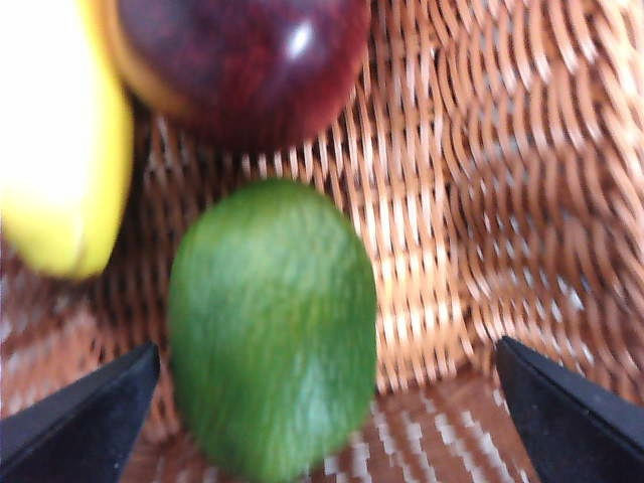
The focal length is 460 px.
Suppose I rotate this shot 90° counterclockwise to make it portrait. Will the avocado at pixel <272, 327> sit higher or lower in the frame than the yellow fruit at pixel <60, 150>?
Higher
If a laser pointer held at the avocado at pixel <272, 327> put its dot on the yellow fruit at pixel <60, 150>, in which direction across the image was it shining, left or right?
Left
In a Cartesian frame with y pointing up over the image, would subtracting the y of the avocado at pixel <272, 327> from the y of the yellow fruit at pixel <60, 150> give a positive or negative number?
Positive
